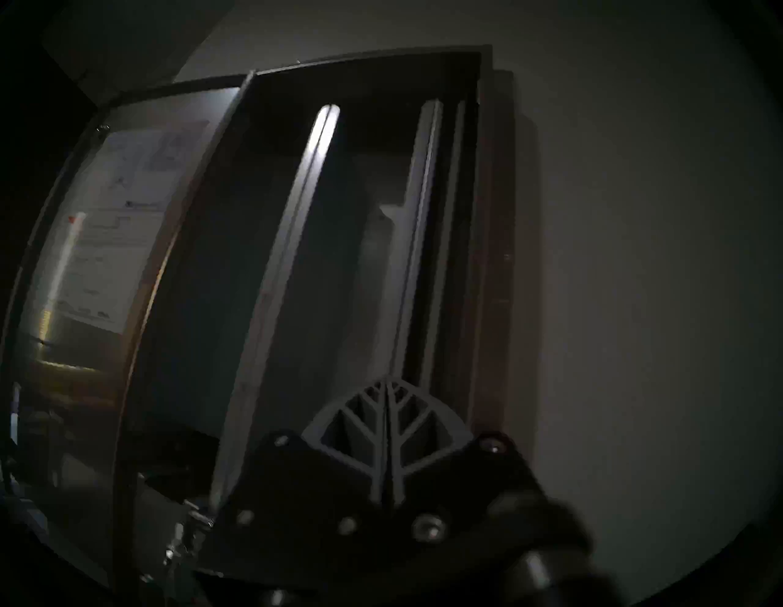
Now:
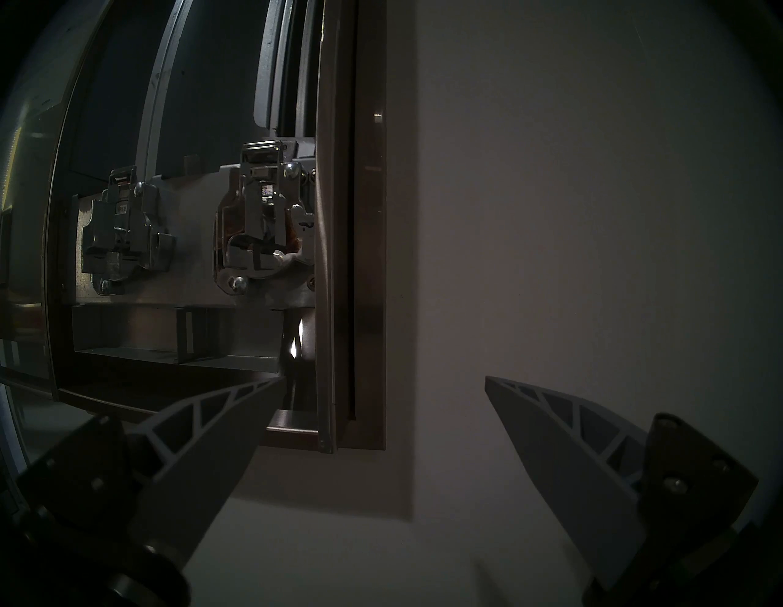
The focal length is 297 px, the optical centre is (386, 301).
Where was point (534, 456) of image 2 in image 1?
on the gripper
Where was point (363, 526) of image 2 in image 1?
out of view
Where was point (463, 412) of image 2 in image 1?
out of view
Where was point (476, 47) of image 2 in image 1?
[600, 431]
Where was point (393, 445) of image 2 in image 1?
out of view
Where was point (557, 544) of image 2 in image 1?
out of view
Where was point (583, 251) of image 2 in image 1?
out of view
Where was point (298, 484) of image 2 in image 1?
out of view
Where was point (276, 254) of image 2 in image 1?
out of view
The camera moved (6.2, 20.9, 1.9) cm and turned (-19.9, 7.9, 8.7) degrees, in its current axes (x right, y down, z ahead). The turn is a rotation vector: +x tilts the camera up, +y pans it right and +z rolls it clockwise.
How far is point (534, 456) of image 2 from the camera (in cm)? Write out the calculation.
In image 1: it moves with the camera, so can't triangulate
Estimated depth ≈ 8.0 cm
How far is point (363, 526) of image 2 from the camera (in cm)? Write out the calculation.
In image 1: out of view, so can't triangulate
Estimated depth ≈ 24.4 cm
